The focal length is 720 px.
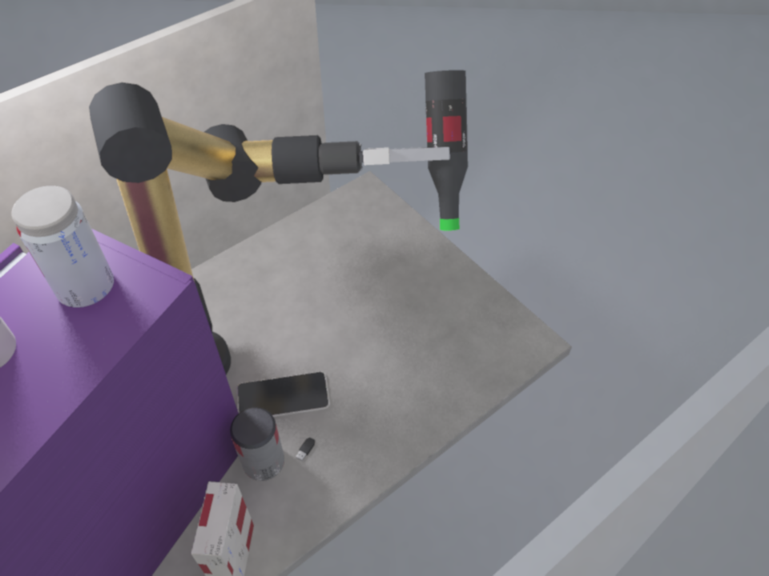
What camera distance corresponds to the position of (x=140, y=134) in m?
0.793

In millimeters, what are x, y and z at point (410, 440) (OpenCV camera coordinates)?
(42, 245, 1148)

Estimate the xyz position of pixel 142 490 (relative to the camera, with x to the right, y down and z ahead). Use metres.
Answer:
(-0.304, 0.254, 0.898)

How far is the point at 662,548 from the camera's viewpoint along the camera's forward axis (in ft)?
5.704

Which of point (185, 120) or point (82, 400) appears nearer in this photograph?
point (82, 400)

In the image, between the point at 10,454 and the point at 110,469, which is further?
the point at 110,469

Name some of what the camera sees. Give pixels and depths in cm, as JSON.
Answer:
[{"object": "USB stick", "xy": [305, 448], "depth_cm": 113.1}, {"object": "bottle", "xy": [449, 135], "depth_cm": 103.4}]

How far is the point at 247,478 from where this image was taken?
43.64 inches

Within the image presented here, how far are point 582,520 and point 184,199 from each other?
3.951 ft

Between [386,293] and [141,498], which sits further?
[386,293]

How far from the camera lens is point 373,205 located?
57.79 inches

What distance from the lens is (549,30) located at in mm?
3080

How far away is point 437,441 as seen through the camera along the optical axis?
3.765 feet

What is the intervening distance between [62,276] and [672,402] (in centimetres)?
171.1

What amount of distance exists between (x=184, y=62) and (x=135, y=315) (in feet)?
2.177

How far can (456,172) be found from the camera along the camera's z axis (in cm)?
104.9

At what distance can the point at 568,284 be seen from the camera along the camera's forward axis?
7.331 feet

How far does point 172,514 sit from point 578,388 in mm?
1312
